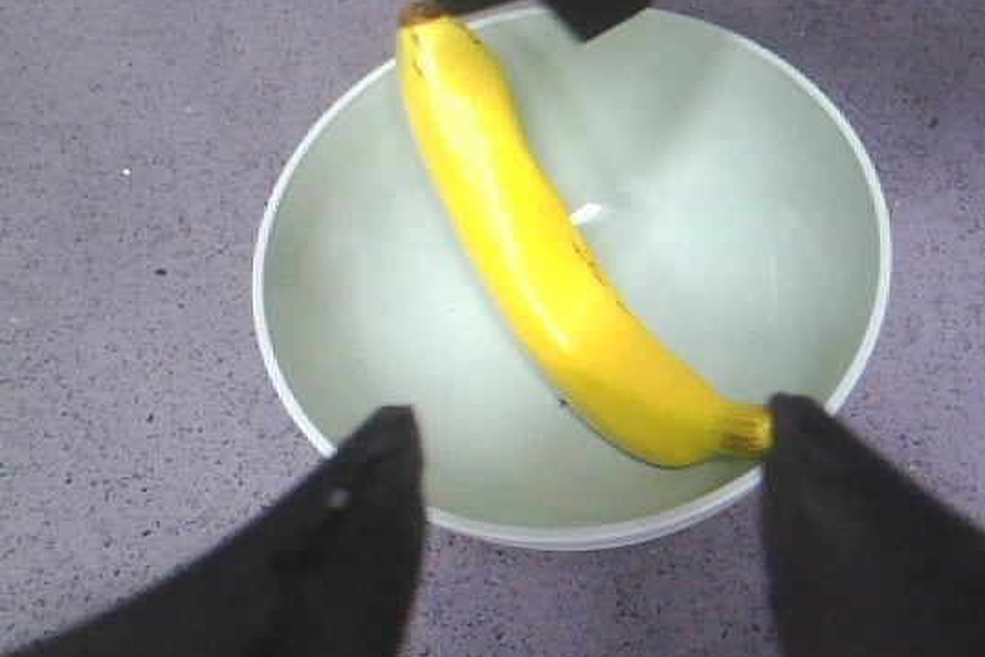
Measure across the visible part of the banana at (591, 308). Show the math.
Physical span ≈ 16.7 cm
Edge pixels: (398, 57), (707, 458)
Apparent span = √((707 - 398)² + (458 - 57)²) = 506 px
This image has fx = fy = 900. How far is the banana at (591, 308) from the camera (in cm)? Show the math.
Distance from the camera = focal length × physical span / apparent span = 900 × 16.7 / 506 = 29.7 cm
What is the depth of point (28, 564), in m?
0.32
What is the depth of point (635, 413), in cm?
27.8
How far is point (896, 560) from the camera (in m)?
0.07
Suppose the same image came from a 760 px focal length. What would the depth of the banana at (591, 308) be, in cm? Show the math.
Distance from the camera = focal length × physical span / apparent span = 760 × 16.7 / 506 = 25.1 cm
